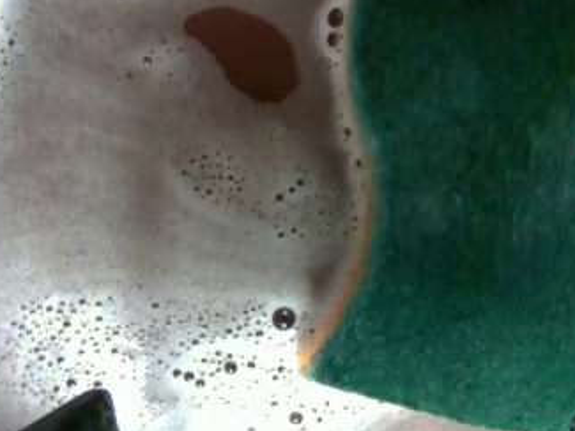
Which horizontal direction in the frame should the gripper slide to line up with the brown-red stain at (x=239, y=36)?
Left

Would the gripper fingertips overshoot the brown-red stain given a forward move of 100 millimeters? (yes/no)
Yes

